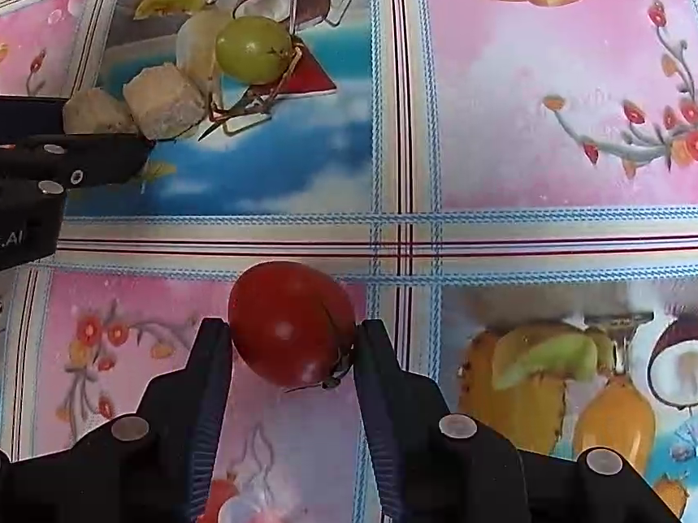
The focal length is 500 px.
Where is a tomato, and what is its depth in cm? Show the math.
Location: (292, 322)
Edge pixels: (227, 314), (354, 337)
Apparent size = √((354 − 227)² + (337 − 314)²) = 129 px
Actual size ≈ 3.1 cm
Distance = focal length × actual size ÷ apparent size = 500 × 3.1 ÷ 129 = 12.0 cm
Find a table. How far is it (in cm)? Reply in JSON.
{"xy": [561, 69], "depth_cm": 15.7}
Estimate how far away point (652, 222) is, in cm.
13.3
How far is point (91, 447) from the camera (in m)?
0.07
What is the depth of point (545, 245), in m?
0.14
